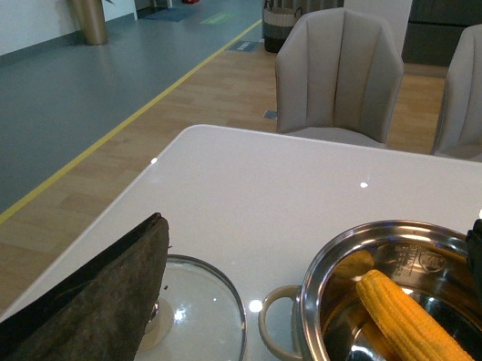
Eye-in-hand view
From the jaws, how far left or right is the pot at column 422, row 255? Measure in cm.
14.3 cm to the right
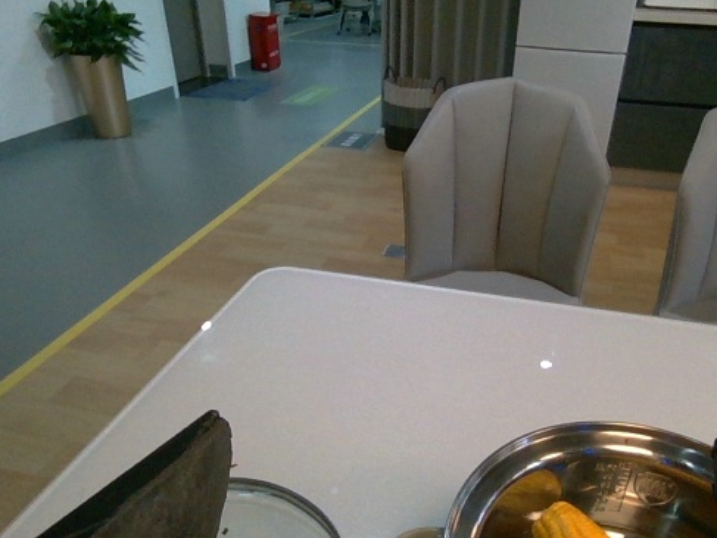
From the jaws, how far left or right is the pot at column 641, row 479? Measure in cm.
14.3 cm to the right
